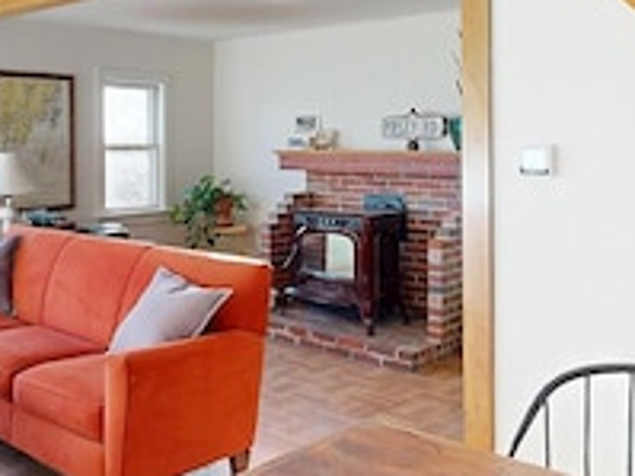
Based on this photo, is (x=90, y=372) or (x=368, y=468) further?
(x=90, y=372)

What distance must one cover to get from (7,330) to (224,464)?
1.10 meters

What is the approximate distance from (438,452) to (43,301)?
250 centimetres

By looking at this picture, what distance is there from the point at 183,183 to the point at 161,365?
13.9ft

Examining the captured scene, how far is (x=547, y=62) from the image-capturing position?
8.77 ft

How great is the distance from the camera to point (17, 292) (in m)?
3.74

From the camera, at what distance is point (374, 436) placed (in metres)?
1.66

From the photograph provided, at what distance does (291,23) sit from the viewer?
608 cm

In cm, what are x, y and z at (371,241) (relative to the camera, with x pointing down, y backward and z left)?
(0, -551, -28)

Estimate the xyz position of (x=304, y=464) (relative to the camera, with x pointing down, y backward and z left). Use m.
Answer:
(0.39, -1.50, 0.05)

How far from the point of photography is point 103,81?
5962mm

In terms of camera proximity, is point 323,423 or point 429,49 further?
point 429,49

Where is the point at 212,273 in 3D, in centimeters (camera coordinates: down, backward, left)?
(13, -310, 43)

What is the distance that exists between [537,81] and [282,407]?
2182 millimetres

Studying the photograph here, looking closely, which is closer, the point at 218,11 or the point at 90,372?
the point at 90,372

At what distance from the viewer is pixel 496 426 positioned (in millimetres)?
2900

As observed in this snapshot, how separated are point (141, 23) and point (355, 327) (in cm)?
272

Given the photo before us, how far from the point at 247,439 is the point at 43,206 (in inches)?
126

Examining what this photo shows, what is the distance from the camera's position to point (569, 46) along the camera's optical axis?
263cm

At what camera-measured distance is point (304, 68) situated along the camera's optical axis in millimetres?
6402

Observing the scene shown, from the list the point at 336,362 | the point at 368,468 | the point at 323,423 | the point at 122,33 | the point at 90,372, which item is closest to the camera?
the point at 368,468

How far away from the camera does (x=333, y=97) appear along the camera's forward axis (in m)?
6.25

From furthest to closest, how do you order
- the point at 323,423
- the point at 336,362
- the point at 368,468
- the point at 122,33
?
the point at 122,33 → the point at 336,362 → the point at 323,423 → the point at 368,468
